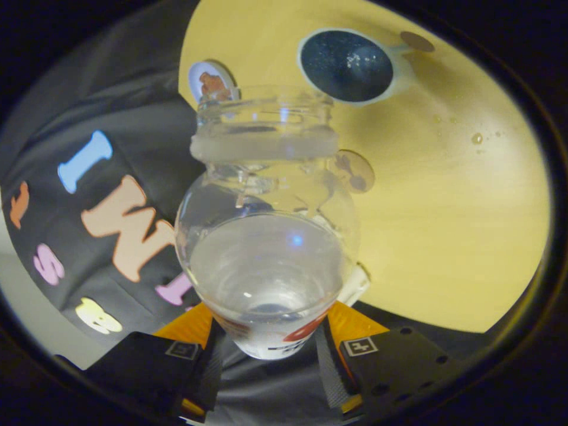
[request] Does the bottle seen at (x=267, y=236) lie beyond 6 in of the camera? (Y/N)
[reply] N.
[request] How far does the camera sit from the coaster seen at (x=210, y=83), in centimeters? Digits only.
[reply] 30.9
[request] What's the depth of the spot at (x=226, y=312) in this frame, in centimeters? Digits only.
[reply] 6.5
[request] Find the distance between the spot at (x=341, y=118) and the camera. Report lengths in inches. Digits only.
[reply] 9.1
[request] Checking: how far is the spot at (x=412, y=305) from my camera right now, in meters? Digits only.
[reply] 0.384
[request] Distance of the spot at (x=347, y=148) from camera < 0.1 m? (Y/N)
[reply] N.
